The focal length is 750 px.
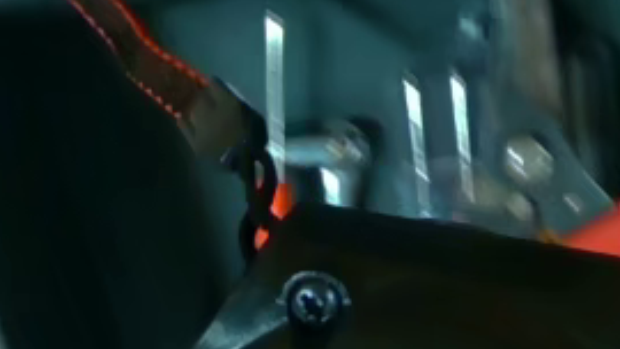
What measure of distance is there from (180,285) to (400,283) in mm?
204

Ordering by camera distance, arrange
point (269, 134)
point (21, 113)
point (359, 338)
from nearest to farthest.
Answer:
1. point (359, 338)
2. point (21, 113)
3. point (269, 134)

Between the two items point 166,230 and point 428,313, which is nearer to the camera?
point 428,313

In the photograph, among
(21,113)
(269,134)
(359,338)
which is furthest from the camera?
(269,134)

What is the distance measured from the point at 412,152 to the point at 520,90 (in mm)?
56

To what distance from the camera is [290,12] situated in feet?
0.804

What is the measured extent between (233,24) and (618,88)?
129 millimetres

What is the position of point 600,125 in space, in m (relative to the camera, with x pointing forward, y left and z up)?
(0.237, -0.096, 0.016)

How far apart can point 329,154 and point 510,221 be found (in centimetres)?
7.1

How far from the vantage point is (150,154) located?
255 mm

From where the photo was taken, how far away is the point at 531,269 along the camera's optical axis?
0.071 meters

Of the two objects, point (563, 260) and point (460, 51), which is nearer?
point (563, 260)

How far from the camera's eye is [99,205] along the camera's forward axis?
0.848 feet

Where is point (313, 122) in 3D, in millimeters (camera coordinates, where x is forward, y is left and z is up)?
(251, -2, 17)

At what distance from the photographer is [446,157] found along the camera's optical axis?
0.807 ft

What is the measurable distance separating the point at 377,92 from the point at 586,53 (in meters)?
0.070

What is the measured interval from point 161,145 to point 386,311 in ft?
0.648

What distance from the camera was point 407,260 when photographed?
71mm

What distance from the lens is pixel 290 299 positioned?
0.219 ft

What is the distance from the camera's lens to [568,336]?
0.065 metres

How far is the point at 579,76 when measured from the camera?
234mm

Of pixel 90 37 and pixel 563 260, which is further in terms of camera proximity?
pixel 90 37

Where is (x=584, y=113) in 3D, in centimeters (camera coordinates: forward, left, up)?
(23.2, -8.8, 2.0)
